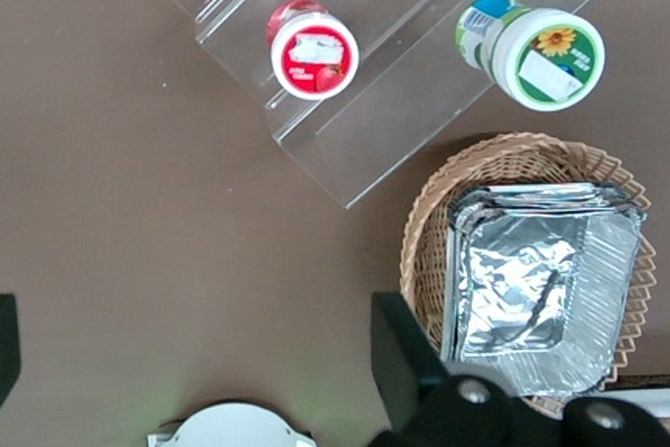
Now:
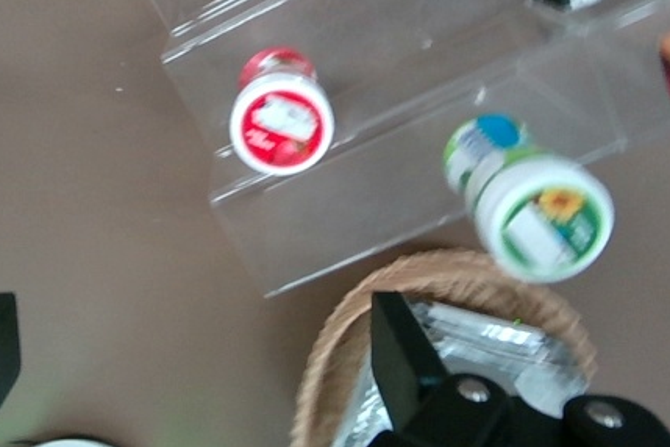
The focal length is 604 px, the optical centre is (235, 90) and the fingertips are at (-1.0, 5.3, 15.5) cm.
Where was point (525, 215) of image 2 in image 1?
[532, 57]
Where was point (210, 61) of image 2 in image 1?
[237, 30]
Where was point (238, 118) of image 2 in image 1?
[277, 61]
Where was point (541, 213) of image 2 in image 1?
[544, 51]
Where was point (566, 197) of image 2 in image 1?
[559, 32]
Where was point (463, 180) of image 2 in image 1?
[476, 52]
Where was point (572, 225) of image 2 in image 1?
[572, 53]
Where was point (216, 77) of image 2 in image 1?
[247, 42]
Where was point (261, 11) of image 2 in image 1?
out of view
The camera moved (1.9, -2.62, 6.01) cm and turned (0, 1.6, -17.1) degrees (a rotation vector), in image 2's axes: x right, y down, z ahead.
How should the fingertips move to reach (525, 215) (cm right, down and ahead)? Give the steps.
Same point in image 1: (532, 57)
Lens distortion: small
Corrected for the turn = (532, 57) rotated by (0, -1.6, 17.1) degrees = (508, 143)
Parallax in y = 143 - 215 = -72 px
Pixels from centre = 143 - 90 = 53 px
Depth = (focal length × move down - pixels from centre × move ahead) / parallax = (604 × (-2.62) - 53 × 6.01) / (-72) = (-1582.48 - 318.53) / (-72) = -1901.01 / (-72) = 26.4 cm
Right of the camera ≈ 12.8 cm
Down from the camera ≈ 5.6 cm
Offset = (right, down, depth) - fingertips = (12.8, 5.6, 26.4) - (-1.0, 5.3, 15.5) = (13.8, 0.3, 10.9) cm
Between the fingers? no
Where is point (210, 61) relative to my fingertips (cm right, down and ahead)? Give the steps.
Same point in image 1: (237, 30)
Lens distortion: small
Corrected for the turn = (237, 30) rotated by (0, -1.6, 17.1) degrees = (238, 31)
Parallax in y = 31 - 61 = -30 px
Pixels from centre = 31 - 90 = -59 px
Depth = (focal length × move down - pixels from centre × move ahead) / parallax = (604 × (-2.62) - (-59) × 6.01) / (-30) = (-1582.48 - (-354.59)) / (-30) = -1227.89 / (-30) = 40.9 cm
Right of the camera = (x - centre x) × depth / focal length = (210 - 235) × 40.9 / 604 = -1.7 cm
Down from the camera = (y - centre y) × depth / focal length = (61 - 90) × 40.9 / 604 = -2.0 cm
Offset = (right, down, depth) - fingertips = (-1.7, -2.0, 40.9) - (-1.0, 5.3, 15.5) = (-0.7, -7.3, 25.4) cm
Between the fingers? no
